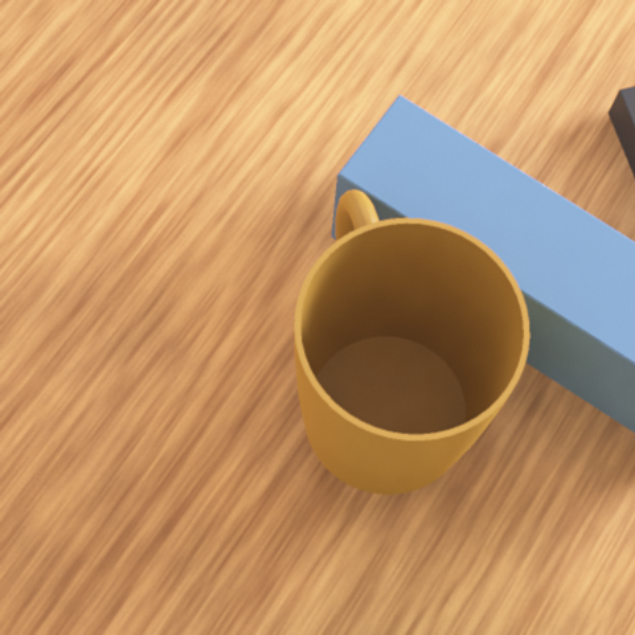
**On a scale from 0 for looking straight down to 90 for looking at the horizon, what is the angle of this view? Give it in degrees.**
20

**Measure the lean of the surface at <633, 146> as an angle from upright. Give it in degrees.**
0

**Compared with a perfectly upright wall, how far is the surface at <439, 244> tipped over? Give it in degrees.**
1

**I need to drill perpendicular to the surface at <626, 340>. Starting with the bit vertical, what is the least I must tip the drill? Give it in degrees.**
0

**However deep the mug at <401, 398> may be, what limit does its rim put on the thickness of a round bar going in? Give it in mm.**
83

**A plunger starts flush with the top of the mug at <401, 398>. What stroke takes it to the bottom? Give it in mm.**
115

